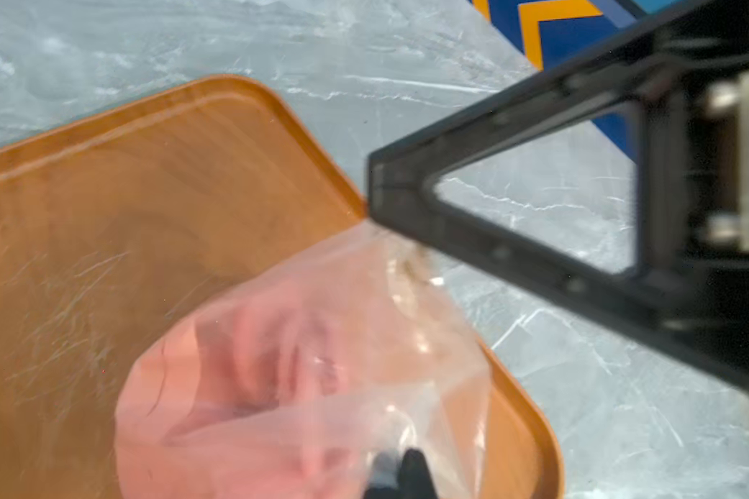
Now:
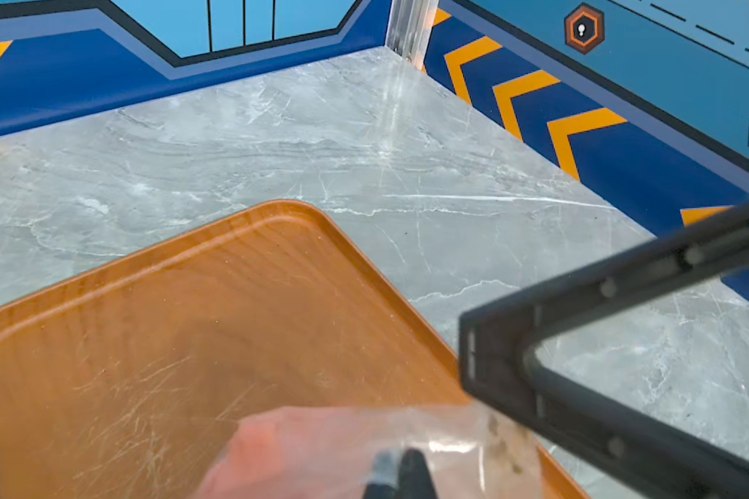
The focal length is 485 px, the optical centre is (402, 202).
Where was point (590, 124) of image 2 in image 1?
[563, 13]
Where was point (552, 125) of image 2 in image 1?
[523, 8]
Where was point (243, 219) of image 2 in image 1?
[183, 95]
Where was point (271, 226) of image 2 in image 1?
[216, 105]
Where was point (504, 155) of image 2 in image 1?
[472, 39]
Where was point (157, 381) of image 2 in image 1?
[94, 277]
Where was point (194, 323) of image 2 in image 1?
[132, 213]
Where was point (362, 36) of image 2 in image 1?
out of view
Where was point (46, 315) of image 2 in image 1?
out of view
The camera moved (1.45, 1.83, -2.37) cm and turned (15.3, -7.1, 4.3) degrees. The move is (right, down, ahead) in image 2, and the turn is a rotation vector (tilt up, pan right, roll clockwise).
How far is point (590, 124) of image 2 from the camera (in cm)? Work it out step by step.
Same point in image 1: (563, 13)
Lens distortion: small, but non-square pixels can throw off triangulation
Estimated depth ~ 53.2 cm
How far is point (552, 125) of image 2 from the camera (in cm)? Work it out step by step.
Same point in image 1: (523, 8)
Lens distortion: small, but non-square pixels can throw off triangulation
Estimated depth ~ 56.5 cm
